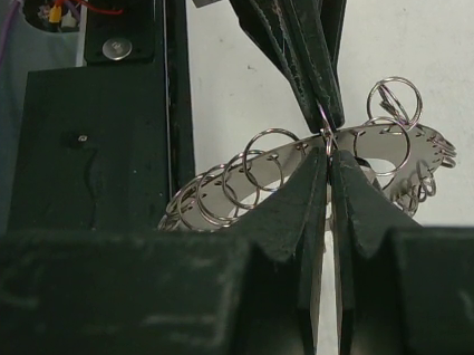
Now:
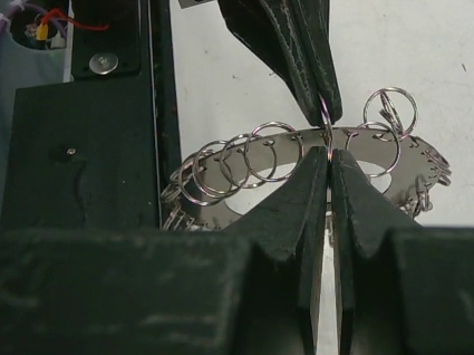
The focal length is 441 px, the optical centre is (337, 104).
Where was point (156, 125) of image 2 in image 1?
[169, 114]
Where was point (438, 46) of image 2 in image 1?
[459, 43]
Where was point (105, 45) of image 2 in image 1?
[119, 30]
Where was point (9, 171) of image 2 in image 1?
[20, 156]
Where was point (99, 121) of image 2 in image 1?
[112, 108]
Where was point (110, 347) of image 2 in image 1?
on the gripper
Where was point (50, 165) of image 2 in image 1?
[61, 152]
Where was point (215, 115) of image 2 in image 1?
[229, 106]
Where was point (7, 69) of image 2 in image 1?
[19, 51]
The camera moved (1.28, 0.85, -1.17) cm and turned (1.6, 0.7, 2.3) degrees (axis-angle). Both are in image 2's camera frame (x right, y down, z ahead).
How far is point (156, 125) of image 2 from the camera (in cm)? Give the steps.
Match in image 1: (169, 114)
Lens distortion: small
Without the rotation = (169, 114) rotated by (-1.6, -0.7, -2.3) degrees = (163, 133)
Parallax in y = 133 - 125 = 8 px, too small to triangulate
Depth ≈ 45.8 cm
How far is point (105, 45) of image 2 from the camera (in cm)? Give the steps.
Match in image 1: (119, 30)
Lens distortion: small
Without the rotation = (119, 30) rotated by (-1.6, -0.7, -2.3) degrees = (111, 51)
Parallax in x = 111 - 105 = 6 px, too small to triangulate
Depth ≈ 49.2 cm
